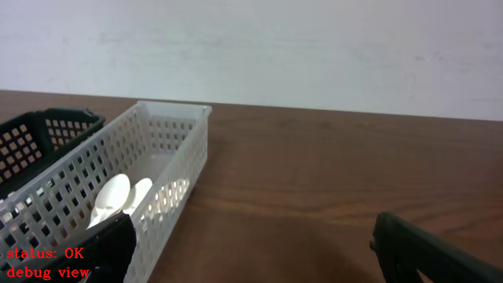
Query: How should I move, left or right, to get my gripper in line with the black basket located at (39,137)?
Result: Left
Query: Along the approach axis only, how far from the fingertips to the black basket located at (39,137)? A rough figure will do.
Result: 27 centimetres
